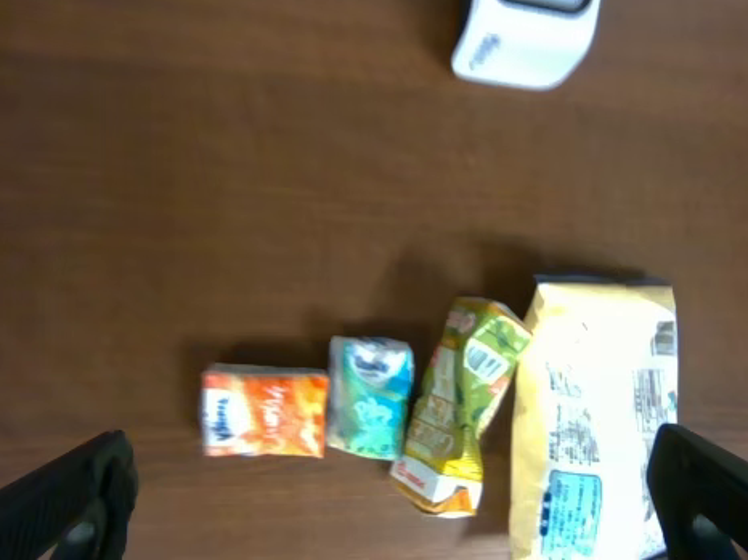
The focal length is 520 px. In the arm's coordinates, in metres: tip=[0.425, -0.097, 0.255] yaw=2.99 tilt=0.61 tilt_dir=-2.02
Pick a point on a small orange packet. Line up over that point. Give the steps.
Small orange packet: at (264, 401)
Going straight down, the gripper lands at: (318, 371)
Offset right in the picture ≈ -0.032 m
Offset up in the picture ≈ -0.018 m
Picture right, in the arm's axes = (cos(yaw), sin(yaw)) = (cos(2.99), sin(2.99)) = (-0.989, 0.151)
Picture up, in the arm's axes = (-sin(yaw), cos(yaw)) = (-0.151, -0.989)
Move = offset right × picture right + offset up × picture up = -0.032 × (-0.989, 0.151) + (-0.018) × (-0.151, -0.989) = (0.034, 0.013) m
Target = tip + move = (0.425, -0.097) + (0.034, 0.013) = (0.459, -0.084) m
Distance to move = √(0.034² + 0.013²) = 0.036 m
Lined up before the move (within 0.02 m)? 0.036 ≥ 0.02, so no
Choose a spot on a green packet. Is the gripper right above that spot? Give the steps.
Green packet: at (485, 337)
Going straight down, the gripper lands at: (318, 371)
Offset right in the picture ≈ 0.100 m
Offset up in the picture ≈ 0.022 m
Picture right, in the arm's axes = (cos(yaw), sin(yaw)) = (cos(2.99), sin(2.99)) = (-0.989, 0.151)
Picture up, in the arm's axes = (-sin(yaw), cos(yaw)) = (-0.151, -0.989)
Move = offset right × picture right + offset up × picture up = 0.100 × (-0.989, 0.151) + 0.022 × (-0.151, -0.989) = (-0.102, -0.007) m
Target = tip + move = (0.425, -0.097) + (-0.102, -0.007) = (0.323, -0.104) m
Distance to move = √((-0.102)² + (-0.007)²) = 0.102 m
Lined up (within 0.02 m)? 0.102 ≥ 0.02, so no
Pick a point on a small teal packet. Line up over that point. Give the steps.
Small teal packet: at (371, 360)
Going straight down, the gripper lands at: (318, 371)
Offset right in the picture ≈ 0.033 m
Offset up in the picture ≈ 0.007 m
Picture right, in the arm's axes = (cos(yaw), sin(yaw)) = (cos(2.99), sin(2.99)) = (-0.989, 0.151)
Picture up, in the arm's axes = (-sin(yaw), cos(yaw)) = (-0.151, -0.989)
Move = offset right × picture right + offset up × picture up = 0.033 × (-0.989, 0.151) + 0.007 × (-0.151, -0.989) = (-0.034, -0.002) m
Target = tip + move = (0.425, -0.097) + (-0.034, -0.002) = (0.391, -0.099) m
Distance to move = √((-0.034)² + (-0.002)²) = 0.034 m
Lined up before the move (within 0.02 m)? 0.034 ≥ 0.02, so no
